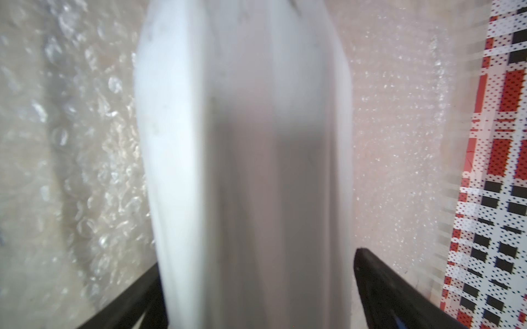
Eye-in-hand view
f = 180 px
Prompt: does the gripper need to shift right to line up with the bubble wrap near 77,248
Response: no

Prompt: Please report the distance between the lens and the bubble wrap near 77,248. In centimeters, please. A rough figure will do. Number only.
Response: 9

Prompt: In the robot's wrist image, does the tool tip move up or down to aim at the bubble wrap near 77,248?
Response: up

